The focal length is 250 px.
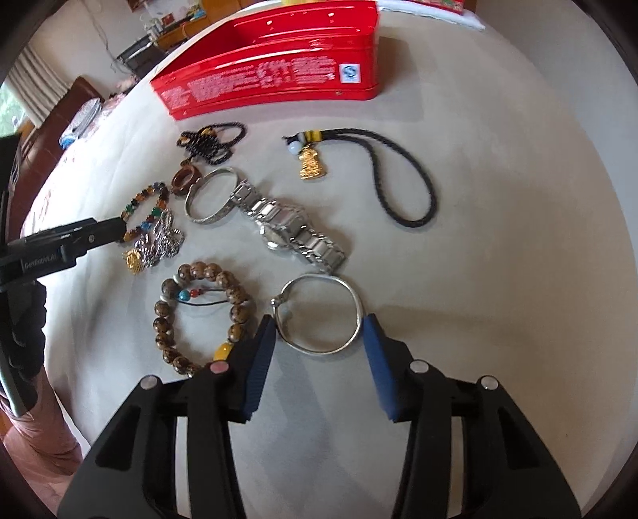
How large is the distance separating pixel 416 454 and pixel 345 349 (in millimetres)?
82

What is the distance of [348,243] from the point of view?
14.0cm

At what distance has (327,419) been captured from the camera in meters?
0.108

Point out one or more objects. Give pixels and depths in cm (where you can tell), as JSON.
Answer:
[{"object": "red tin", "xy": [278, 76], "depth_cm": 17.1}, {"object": "thin ring bangle", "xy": [319, 315]}, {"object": "wooden bead bracelet", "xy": [199, 315]}, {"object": "watch", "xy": [287, 227], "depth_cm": 13.3}, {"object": "table", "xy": [498, 199], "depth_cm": 13.6}]

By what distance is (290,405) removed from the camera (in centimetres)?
11.3

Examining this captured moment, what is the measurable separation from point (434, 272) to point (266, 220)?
10.3 cm

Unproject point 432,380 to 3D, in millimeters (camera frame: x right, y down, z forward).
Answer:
(36, 38, 65)

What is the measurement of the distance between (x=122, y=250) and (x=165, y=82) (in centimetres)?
18.3

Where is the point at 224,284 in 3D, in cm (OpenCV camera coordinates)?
(-5.4, 1.2, 13.2)

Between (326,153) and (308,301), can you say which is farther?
(326,153)

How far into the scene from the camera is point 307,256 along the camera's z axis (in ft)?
0.451

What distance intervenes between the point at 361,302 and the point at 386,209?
5.7cm

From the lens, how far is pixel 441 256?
0.129m

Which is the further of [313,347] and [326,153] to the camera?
[326,153]

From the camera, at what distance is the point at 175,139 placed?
0.693ft

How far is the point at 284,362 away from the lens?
0.122m

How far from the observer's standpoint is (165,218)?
0.554 ft
